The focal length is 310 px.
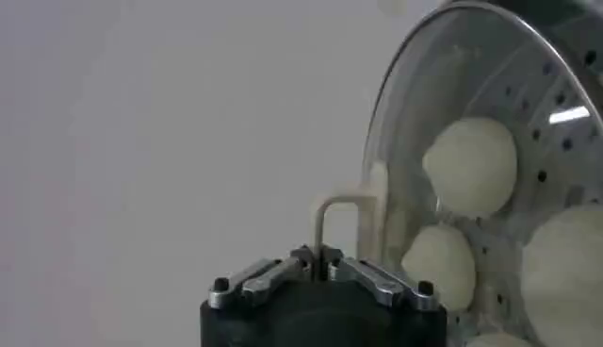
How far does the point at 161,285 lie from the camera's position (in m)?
0.542

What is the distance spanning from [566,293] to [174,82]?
549 millimetres

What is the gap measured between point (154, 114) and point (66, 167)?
0.175 m

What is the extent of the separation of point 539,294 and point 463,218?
0.149m

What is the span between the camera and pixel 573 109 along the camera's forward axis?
185 mm

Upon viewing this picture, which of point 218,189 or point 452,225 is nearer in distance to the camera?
point 452,225

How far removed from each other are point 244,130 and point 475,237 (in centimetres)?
38.5

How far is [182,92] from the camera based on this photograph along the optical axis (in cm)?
52.2

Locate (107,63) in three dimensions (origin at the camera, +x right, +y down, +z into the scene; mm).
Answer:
(-325, -190, 515)

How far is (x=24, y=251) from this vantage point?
0.529 meters

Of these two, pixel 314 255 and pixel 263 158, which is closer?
pixel 314 255

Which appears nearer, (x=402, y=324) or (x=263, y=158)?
(x=402, y=324)

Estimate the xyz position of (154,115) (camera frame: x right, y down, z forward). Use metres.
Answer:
(-0.250, -0.105, 0.523)

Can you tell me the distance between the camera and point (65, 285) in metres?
0.535

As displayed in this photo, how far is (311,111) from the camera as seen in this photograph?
53.4 cm

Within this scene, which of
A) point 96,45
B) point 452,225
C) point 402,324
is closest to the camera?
point 402,324

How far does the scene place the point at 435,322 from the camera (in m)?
0.126

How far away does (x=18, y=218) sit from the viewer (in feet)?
1.725

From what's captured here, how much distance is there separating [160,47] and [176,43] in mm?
27

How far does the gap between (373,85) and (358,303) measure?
0.465 meters

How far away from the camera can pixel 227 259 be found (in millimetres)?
541

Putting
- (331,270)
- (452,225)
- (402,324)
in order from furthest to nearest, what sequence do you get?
(452,225) > (331,270) > (402,324)

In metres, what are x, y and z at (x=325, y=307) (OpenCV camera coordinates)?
(0.010, 0.054, 0.129)
